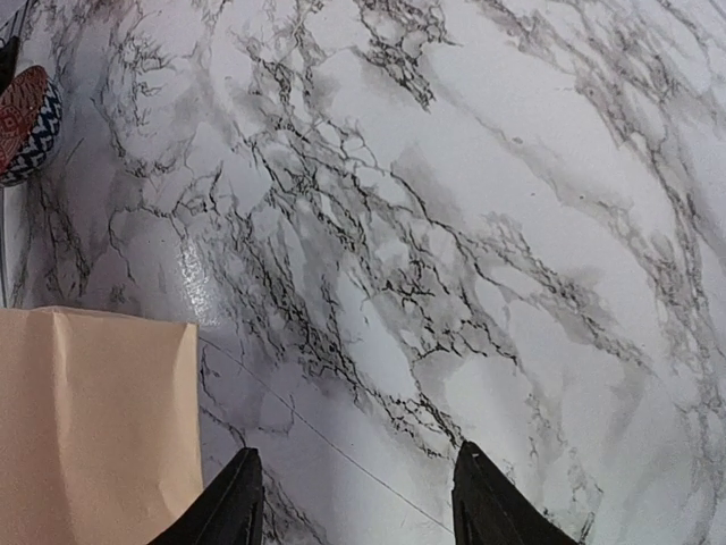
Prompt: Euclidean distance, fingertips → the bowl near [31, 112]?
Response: It measures 33.1 centimeters.

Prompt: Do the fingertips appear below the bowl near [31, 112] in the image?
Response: Yes.

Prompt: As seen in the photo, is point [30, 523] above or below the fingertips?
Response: Point [30, 523] appears below the fingertips in the photo.

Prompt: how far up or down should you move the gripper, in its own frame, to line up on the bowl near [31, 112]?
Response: Move 10.3 centimeters up.

